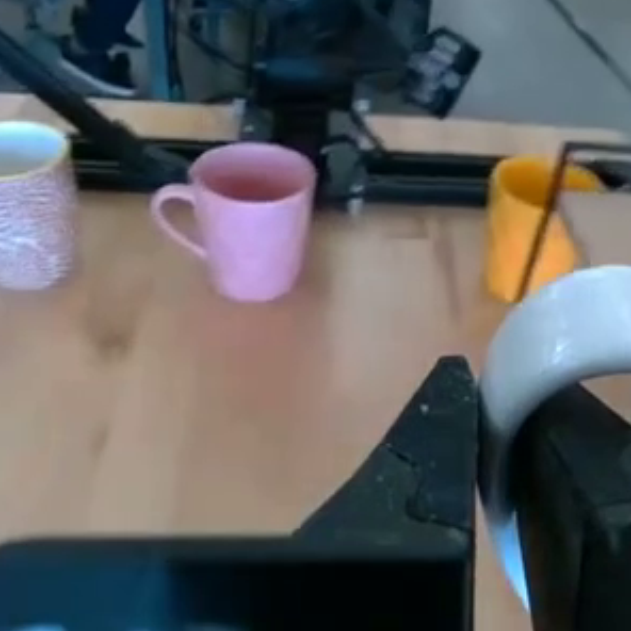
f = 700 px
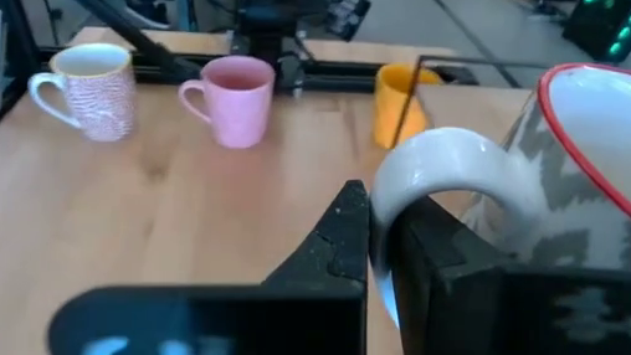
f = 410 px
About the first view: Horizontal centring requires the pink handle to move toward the right.
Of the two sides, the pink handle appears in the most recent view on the left.
